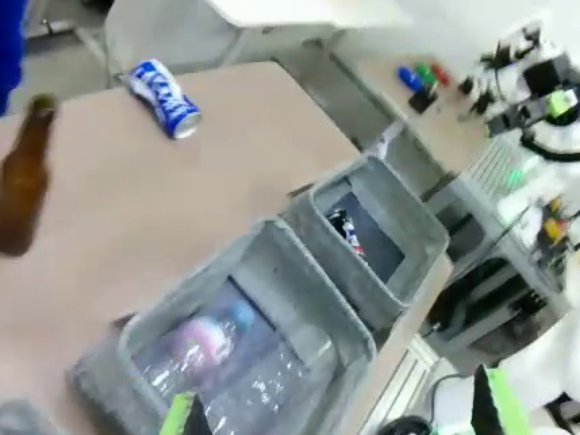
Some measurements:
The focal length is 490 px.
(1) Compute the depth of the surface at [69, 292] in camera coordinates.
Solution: About 0.48 metres
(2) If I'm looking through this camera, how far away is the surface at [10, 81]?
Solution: About 0.68 metres
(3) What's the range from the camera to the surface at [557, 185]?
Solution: About 1.88 metres
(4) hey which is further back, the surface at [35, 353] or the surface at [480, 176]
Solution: The surface at [480, 176]
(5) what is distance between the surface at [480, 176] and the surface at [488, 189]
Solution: About 0.07 metres
